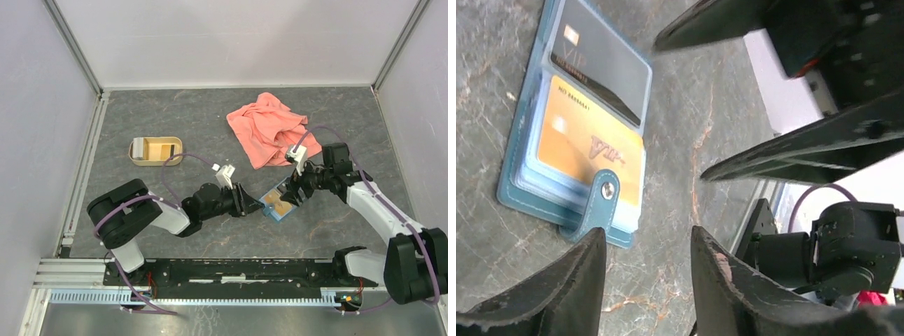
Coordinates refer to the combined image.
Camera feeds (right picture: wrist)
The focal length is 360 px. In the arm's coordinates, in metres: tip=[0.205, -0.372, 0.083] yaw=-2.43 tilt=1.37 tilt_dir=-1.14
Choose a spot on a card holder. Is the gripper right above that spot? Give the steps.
Card holder: pixel (535, 185)
Going straight down, the gripper lands at: (536, 254)
Error right in the picture ≈ -0.014 m
Error up in the picture ≈ 0.032 m
Picture right, in the arm's axes = (cos(yaw), sin(yaw)) = (cos(-2.43), sin(-2.43)) = (-0.757, -0.653)
Picture up, in the arm's axes = (-sin(yaw), cos(yaw)) = (0.653, -0.757)
Move = error right * picture right + error up * picture up = -0.014 * (-0.757, -0.653) + 0.032 * (0.653, -0.757) = (0.031, -0.015) m
Goal = tip + move = (0.205, -0.372) + (0.031, -0.015) = (0.236, -0.387) m
Distance to move = sqrt(0.031^2 + (-0.015)^2) = 0.034 m
Lined up (within 0.02 m)? 0.034 >= 0.02, so no
